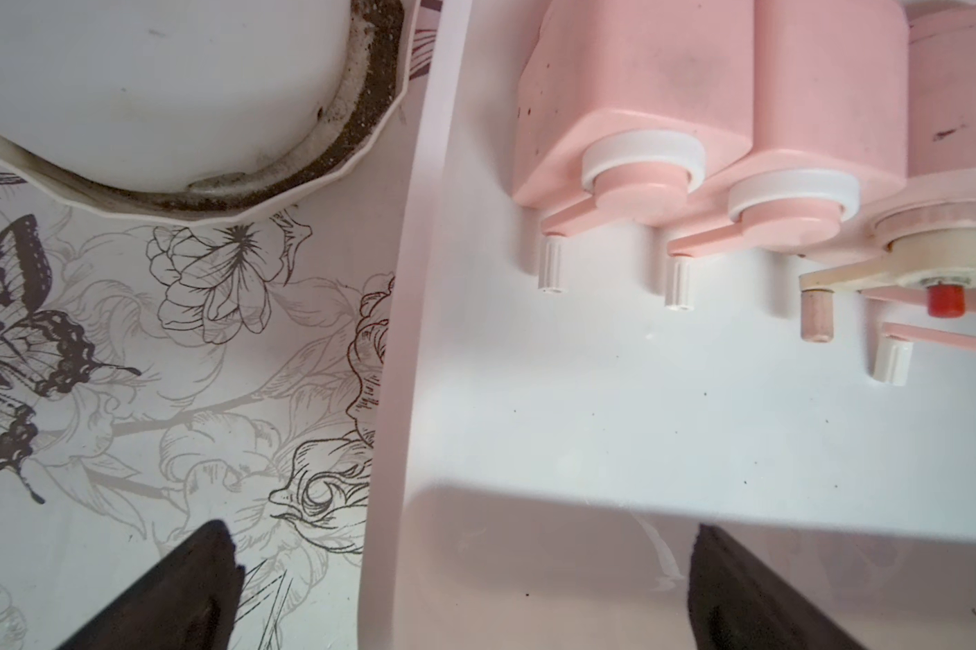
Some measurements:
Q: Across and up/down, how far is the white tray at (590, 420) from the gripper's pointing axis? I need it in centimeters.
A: You'd move 5.0 centimetres right and 4.0 centimetres down.
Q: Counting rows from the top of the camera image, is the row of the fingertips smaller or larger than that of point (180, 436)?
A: The row number is larger for the fingertips.
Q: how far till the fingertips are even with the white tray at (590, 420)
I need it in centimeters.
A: The white tray at (590, 420): 8.0 centimetres.
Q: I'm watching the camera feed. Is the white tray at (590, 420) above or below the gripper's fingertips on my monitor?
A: The white tray at (590, 420) appears above the gripper's fingertips in the shot.
